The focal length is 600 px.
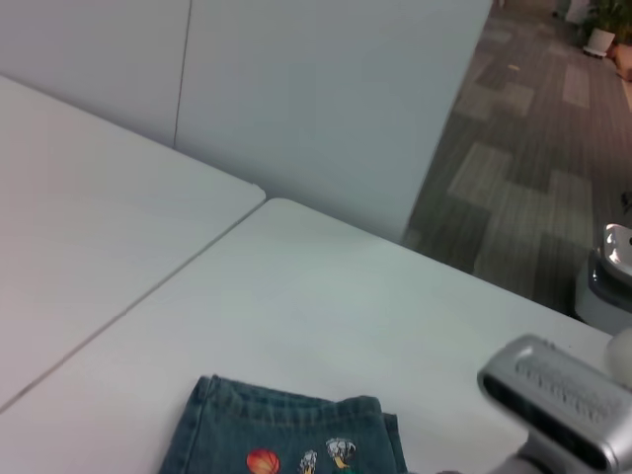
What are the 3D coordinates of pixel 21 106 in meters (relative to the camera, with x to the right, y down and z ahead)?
(-0.448, -0.209, 0.945)

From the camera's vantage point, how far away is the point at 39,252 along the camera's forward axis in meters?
0.66

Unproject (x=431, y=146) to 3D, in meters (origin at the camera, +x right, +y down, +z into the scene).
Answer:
(0.164, -0.126, 0.813)

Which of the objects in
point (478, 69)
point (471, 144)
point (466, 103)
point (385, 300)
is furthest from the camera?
point (478, 69)

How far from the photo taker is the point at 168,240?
0.73 meters

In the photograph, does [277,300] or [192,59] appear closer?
[277,300]

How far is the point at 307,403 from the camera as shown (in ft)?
1.83

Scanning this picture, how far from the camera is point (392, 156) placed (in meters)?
0.84

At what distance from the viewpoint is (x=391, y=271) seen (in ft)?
2.58

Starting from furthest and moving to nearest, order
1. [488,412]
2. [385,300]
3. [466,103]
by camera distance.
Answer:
[466,103] > [385,300] > [488,412]

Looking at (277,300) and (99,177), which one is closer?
(277,300)

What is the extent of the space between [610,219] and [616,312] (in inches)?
43.28

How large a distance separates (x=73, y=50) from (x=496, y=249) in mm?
1791

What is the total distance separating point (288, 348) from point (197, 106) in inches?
18.14

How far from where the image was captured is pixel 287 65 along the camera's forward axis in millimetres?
836

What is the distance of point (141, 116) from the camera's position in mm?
965

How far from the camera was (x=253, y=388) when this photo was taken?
0.55 metres

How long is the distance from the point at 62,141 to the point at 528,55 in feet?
17.66

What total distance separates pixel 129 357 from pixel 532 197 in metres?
2.59

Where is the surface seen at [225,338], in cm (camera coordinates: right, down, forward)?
(-8.5, 10.0, 61.1)

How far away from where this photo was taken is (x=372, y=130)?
0.83 metres

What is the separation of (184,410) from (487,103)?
3825 mm

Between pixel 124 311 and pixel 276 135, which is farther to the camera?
pixel 276 135
